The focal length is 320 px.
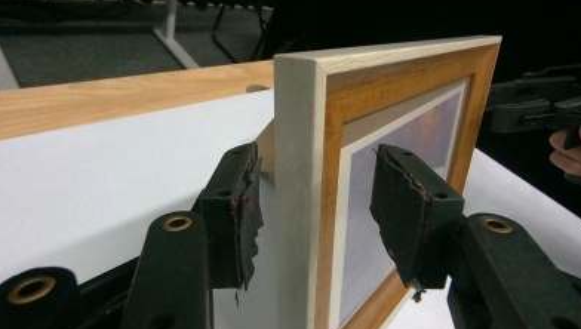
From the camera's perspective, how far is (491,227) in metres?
0.068

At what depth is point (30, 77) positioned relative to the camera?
1.185 meters

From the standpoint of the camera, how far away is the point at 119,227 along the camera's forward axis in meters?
0.239

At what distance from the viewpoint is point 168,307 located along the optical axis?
0.049 metres

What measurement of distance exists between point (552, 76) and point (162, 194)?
0.378m

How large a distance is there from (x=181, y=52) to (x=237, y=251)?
1.720m

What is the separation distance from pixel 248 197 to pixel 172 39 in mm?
1822

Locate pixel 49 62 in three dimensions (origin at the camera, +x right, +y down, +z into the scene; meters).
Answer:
(-0.989, -0.417, 1.285)

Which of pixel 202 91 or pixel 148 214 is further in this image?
pixel 202 91

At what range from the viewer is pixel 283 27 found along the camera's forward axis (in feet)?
4.921

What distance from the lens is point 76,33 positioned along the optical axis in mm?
1502

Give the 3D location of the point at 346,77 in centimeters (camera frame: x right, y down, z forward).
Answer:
(2.0, -3.1, 11.4)

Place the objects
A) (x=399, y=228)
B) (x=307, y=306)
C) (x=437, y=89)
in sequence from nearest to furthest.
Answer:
1. (x=399, y=228)
2. (x=307, y=306)
3. (x=437, y=89)

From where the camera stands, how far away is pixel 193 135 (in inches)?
13.35

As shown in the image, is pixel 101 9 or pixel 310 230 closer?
pixel 310 230

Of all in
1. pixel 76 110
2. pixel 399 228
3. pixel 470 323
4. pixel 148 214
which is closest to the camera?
pixel 470 323

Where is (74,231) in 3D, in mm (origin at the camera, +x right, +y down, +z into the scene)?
(-154, 48, 225)

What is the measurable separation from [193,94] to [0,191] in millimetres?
240

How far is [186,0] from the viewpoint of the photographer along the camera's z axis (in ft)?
6.469

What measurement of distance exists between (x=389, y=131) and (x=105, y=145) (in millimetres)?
252

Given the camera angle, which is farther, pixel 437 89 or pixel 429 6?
pixel 429 6

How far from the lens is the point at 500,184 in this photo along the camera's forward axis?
1.557 ft

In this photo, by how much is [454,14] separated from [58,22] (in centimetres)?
173.0
